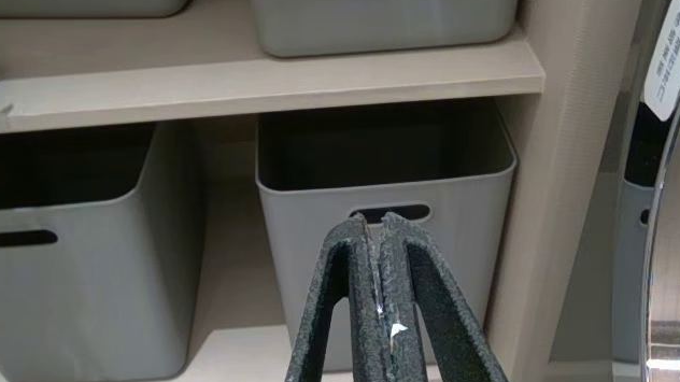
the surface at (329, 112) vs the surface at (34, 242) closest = the surface at (34, 242)
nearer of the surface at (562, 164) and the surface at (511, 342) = the surface at (562, 164)
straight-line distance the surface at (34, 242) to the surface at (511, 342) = 51.2 cm
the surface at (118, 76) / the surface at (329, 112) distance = 43.4 cm
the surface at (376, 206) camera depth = 67.4 cm
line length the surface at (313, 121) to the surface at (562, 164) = 49.4 cm
